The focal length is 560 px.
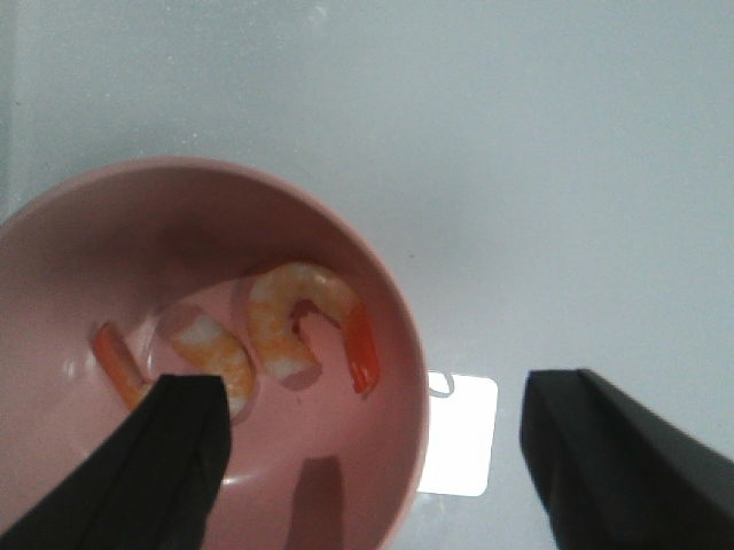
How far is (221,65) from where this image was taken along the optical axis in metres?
0.209

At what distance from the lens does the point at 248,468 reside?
20.6cm

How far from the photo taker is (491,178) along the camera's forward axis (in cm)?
21.3

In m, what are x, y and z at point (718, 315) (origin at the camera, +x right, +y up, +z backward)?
(0.136, -0.021, -0.218)

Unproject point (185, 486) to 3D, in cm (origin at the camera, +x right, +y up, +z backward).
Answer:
(-3.0, -3.7, -9.4)

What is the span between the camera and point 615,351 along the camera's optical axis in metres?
0.217

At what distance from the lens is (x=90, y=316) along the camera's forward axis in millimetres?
191

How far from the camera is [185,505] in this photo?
3.69 inches

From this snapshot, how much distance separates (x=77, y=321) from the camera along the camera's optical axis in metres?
0.188

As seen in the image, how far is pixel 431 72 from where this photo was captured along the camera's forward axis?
21.1cm

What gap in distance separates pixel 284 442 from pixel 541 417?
12.7cm

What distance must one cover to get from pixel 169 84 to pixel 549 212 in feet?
0.490

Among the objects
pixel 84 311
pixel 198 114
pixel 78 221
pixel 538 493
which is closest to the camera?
pixel 538 493

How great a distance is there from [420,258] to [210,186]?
8.7cm

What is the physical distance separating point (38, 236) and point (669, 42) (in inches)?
8.86

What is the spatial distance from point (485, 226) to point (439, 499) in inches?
4.16

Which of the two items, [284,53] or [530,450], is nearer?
[530,450]

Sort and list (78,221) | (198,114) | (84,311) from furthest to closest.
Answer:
1. (198,114)
2. (84,311)
3. (78,221)

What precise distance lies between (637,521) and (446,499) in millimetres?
152

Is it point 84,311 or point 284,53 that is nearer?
point 84,311

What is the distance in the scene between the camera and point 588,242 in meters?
0.215

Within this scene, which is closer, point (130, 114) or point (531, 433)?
point (531, 433)

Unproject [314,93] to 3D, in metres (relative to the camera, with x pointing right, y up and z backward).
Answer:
(-0.018, 0.063, -0.210)
